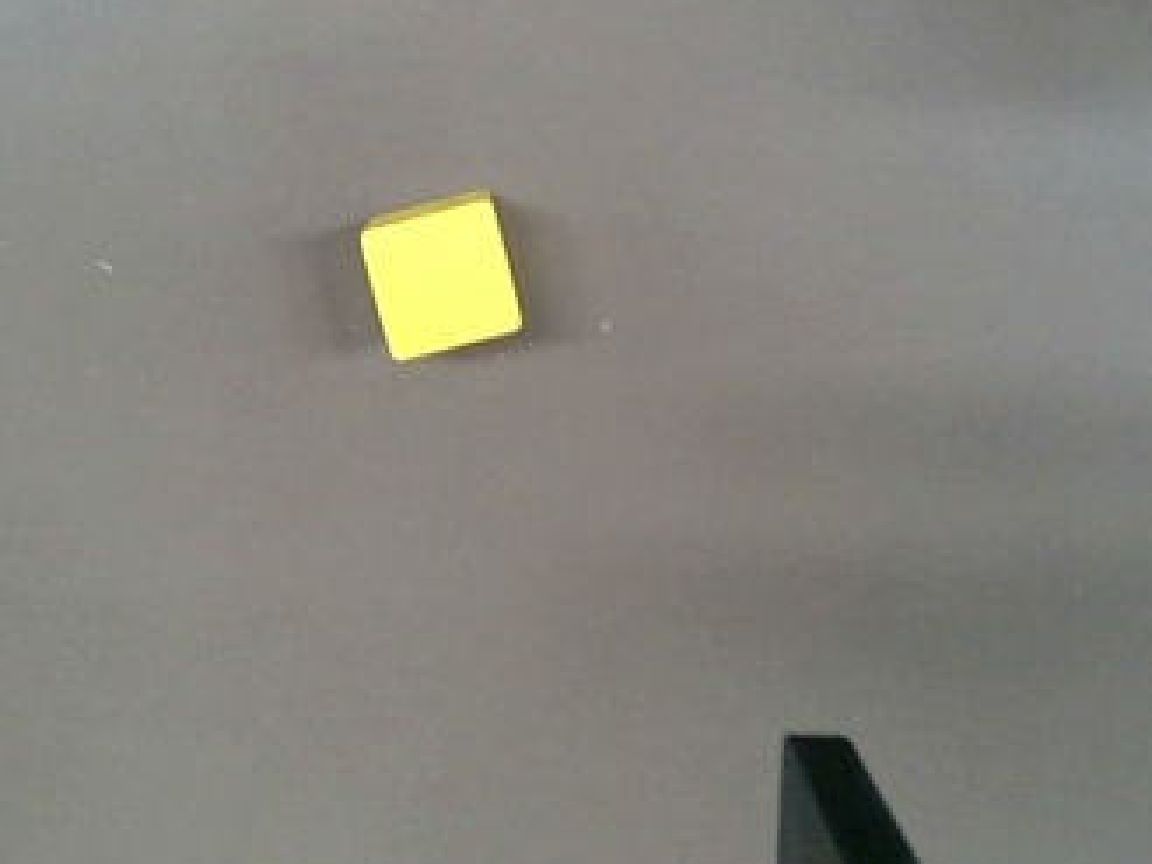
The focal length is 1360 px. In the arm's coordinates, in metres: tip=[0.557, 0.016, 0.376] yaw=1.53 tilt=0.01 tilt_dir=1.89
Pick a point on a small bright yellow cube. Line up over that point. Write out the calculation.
Small bright yellow cube: pixel (442, 278)
Going straight down, the gripper lands at: (438, 340)
Offset right in the image ≈ 0.002 m
Offset up in the image ≈ 0.022 m
Image right, in the arm's axes = (cos(yaw), sin(yaw)) = (cos(1.53), sin(1.53)) = (0.041, 0.999)
Image up, in the arm's axes = (-sin(yaw), cos(yaw)) = (-0.999, 0.041)
Move = offset right · image right + offset up · image up = 0.002 · (0.041, 0.999) + 0.022 · (-0.999, 0.041) = (-0.022, 0.003) m
Goal = tip + move = (0.557, 0.016) + (-0.022, 0.003) = (0.535, 0.019) m
Distance to move = √((-0.022)² + 0.003²) = 0.022 m
Lined up before the move (within 0.02 m)? 0.022 ≥ 0.02, so no
